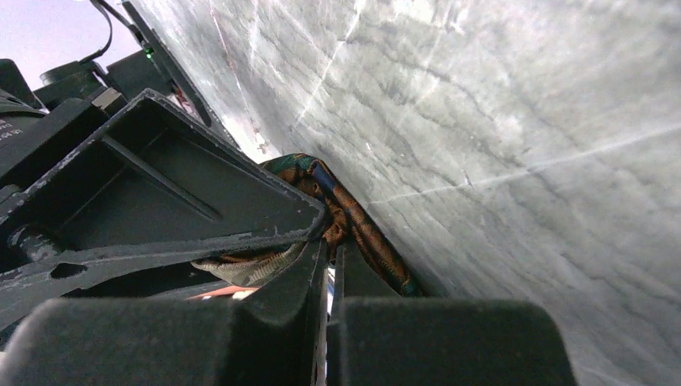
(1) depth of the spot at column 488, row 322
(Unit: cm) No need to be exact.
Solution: 3 cm.
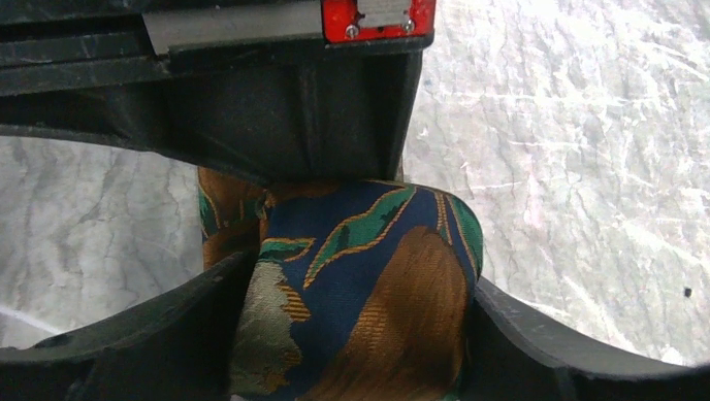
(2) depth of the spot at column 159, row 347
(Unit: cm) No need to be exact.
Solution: 8 cm.
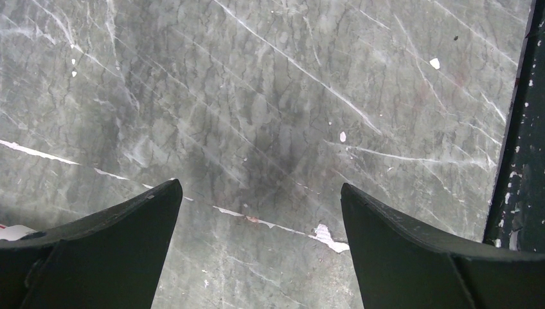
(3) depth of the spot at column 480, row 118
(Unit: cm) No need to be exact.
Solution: 24 cm.
